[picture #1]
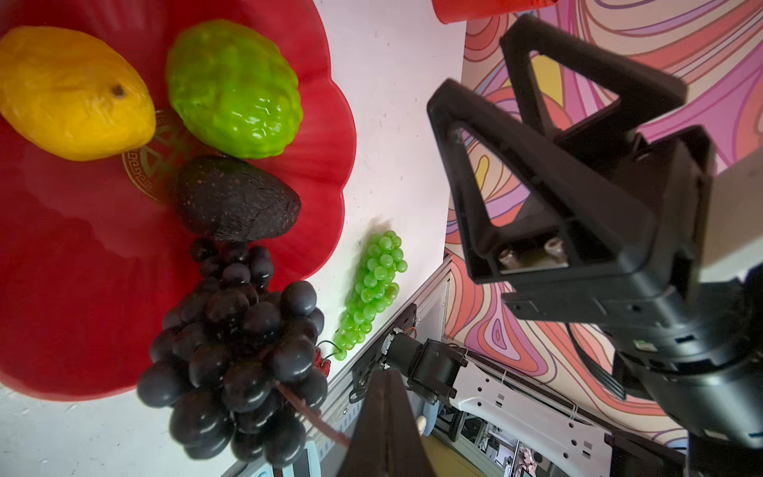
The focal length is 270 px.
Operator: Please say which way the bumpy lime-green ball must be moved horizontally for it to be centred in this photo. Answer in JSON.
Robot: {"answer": "right"}
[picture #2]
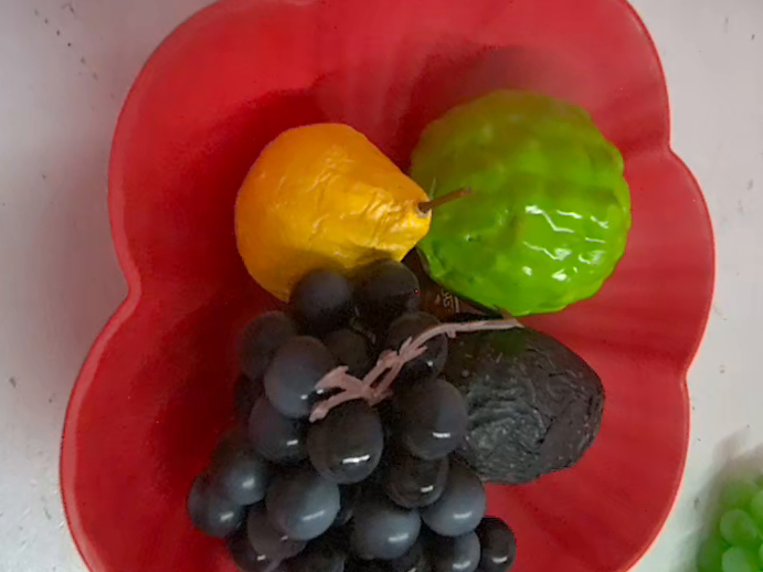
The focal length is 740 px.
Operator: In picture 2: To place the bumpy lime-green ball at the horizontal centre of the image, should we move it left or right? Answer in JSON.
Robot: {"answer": "left"}
